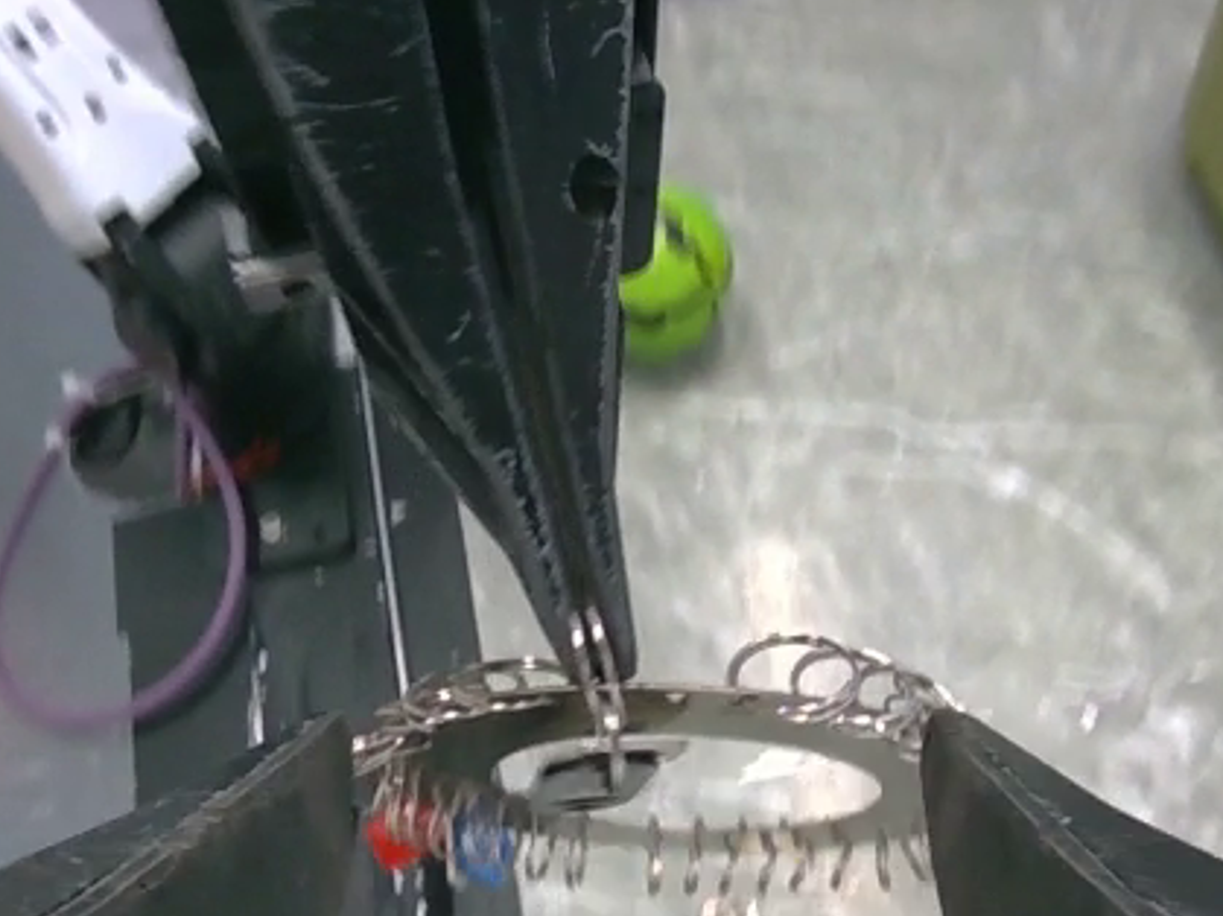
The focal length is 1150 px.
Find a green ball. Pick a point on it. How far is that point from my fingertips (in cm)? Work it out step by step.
Where the fingertips would meet: pixel (634, 737), depth ≈ 14.9 cm
Green ball: pixel (675, 293), depth ≈ 53.6 cm
Ahead = object depth - fingertip depth = 53.6 - 14.9 = 38.7 cm
Right of the fingertips ≈ 0.5 cm
Down from the fingertips ≈ -16.0 cm
Distance = sqrt(ahead^2 + right^2 + down^2) = sqrt(38.7^2 + 0.5^2 + (-16.0)^2) = 41.9 cm
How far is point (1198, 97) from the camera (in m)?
0.602
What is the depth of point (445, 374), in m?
0.168
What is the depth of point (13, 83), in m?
0.411
